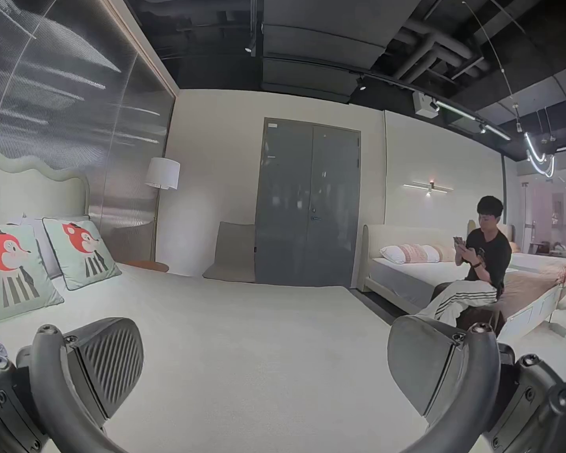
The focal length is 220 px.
1. How far is the point at (278, 156) from me, looking through this camera?
1: 5.15 metres 2: 15.48 metres 3: 2.97 metres 4: 8.93 metres
3: 2.97 metres
2. Which of the point at (430, 223) and the point at (95, 167) is at the front, depth-wise?
1: the point at (95, 167) 2: the point at (430, 223)
1: the point at (95, 167)
3. Taking depth into account, what's the distance between the point at (436, 349) and the point at (135, 50)?
1: 0.69 metres 2: 2.84 metres 3: 1.40 metres
2: 2.84 metres
4. What depth would a depth sensor at the camera report for the point at (265, 51)?
1: 4.05 metres 2: 2.87 metres 3: 2.03 metres 4: 5.73 metres
3: 2.03 metres
5. What is the distance between the camera and the point at (351, 19)?
1: 1.40 metres 2: 0.78 metres
1: 1.40 metres
